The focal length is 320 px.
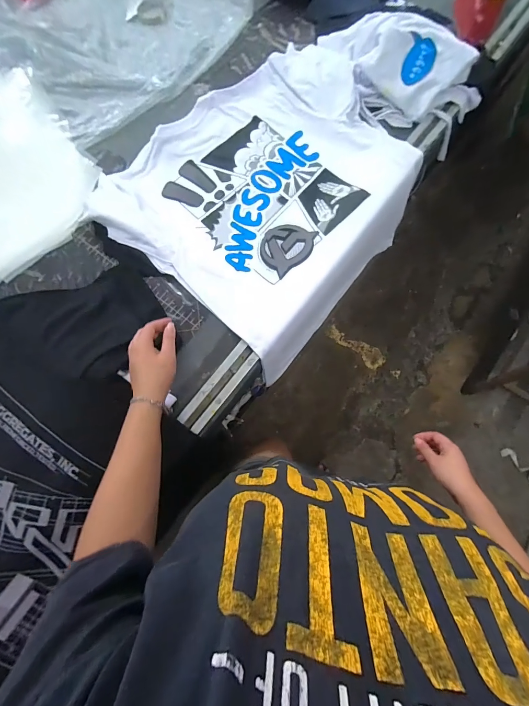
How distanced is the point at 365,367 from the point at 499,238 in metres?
0.985

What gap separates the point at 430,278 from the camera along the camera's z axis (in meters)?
1.566

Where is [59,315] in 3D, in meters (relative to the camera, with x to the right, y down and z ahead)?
(-0.381, -0.070, 0.598)

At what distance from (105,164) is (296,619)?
0.954 m

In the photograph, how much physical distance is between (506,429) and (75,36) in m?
2.053

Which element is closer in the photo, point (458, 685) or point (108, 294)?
point (458, 685)

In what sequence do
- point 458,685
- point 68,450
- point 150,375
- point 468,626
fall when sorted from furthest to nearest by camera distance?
1. point 68,450
2. point 150,375
3. point 468,626
4. point 458,685

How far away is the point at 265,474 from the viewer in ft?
1.013

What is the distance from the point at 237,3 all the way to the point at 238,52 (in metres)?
0.139

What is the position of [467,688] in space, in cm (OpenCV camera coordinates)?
(10.4, 17.2, 16.5)

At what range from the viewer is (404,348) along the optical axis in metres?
1.529

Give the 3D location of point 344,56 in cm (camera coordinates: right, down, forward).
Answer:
(20.1, -74.4, 80.9)

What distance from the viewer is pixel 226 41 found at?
88.7 cm

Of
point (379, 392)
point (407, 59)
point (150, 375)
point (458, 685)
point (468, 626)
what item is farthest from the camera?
point (379, 392)

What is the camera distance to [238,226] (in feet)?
2.396

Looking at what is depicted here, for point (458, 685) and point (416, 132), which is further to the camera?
point (416, 132)

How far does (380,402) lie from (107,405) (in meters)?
1.207

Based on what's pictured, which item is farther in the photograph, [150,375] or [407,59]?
[407,59]

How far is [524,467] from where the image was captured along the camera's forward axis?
1388 millimetres

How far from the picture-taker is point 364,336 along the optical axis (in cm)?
153.7

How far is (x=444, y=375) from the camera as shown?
149.6cm

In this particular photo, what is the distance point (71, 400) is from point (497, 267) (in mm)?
1926

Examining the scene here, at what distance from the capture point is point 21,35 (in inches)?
34.38
